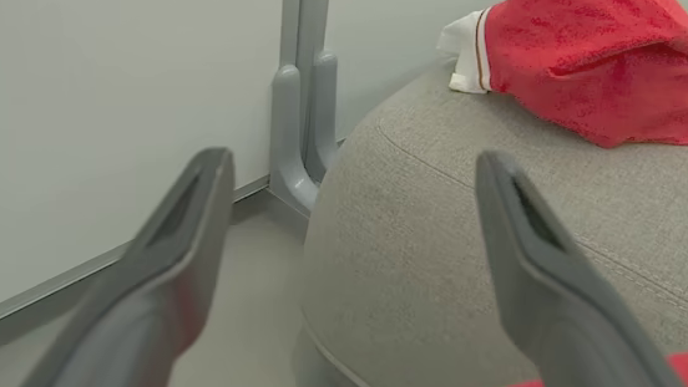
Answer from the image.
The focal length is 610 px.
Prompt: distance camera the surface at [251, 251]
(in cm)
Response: 80.8

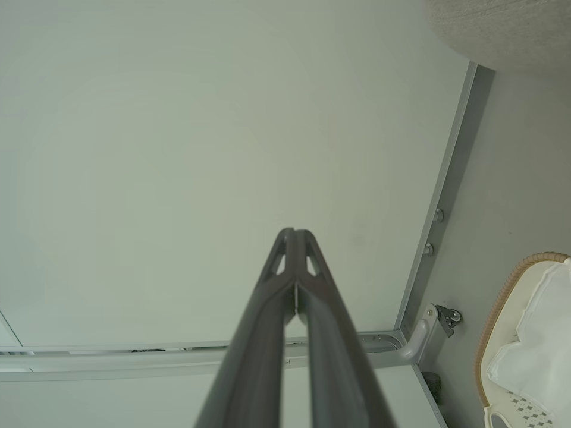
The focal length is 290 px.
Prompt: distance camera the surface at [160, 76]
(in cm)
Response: 54.4

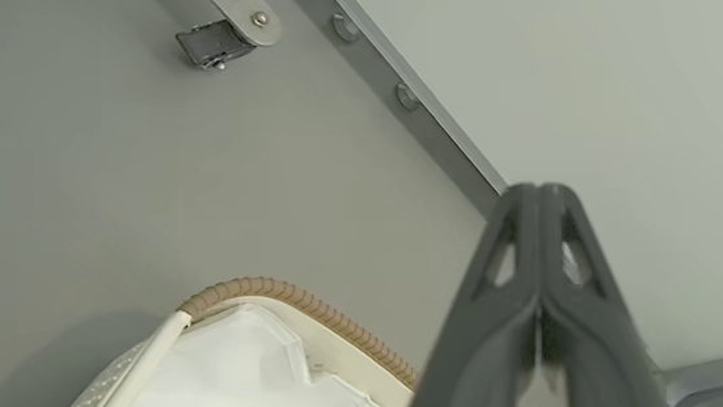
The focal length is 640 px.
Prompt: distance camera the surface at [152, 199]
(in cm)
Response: 56.5

